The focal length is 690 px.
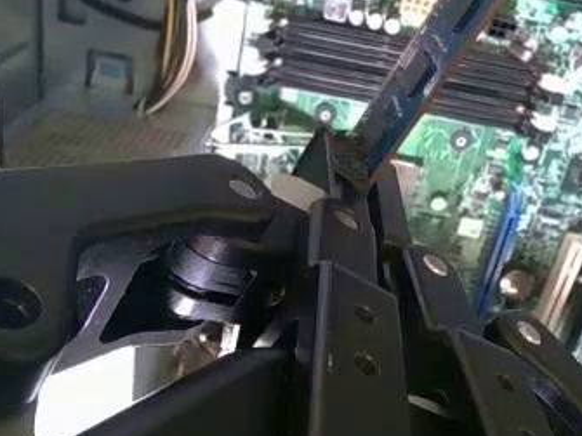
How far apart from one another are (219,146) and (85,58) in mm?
94

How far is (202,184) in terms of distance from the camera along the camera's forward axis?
0.358ft

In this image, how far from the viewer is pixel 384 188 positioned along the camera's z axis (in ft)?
0.490

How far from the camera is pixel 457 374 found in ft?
0.298

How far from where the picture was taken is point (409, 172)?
377 mm

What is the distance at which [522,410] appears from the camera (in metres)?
0.086

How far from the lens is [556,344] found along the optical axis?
116mm

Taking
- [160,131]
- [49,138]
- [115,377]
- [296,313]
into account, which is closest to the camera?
[296,313]

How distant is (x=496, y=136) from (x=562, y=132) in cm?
3.5

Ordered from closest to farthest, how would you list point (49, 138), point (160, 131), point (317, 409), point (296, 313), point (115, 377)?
point (317, 409) < point (296, 313) < point (115, 377) < point (49, 138) < point (160, 131)

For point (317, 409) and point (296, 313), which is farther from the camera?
point (296, 313)

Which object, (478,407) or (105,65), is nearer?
(478,407)

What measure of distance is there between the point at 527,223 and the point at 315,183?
276mm

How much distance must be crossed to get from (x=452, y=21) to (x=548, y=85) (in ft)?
0.683

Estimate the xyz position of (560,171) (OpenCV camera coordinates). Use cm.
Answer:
(14.8, -2.6, 37.0)

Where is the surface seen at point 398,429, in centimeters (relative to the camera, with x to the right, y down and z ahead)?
(1.2, 2.3, 7.5)

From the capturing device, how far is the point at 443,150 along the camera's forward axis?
372 mm

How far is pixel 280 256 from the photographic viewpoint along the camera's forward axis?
115 mm

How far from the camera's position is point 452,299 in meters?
0.121

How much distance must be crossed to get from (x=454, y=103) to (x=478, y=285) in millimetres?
119

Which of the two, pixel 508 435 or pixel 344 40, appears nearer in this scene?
pixel 508 435

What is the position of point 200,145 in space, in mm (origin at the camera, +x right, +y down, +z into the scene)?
(-44, -36, 340)
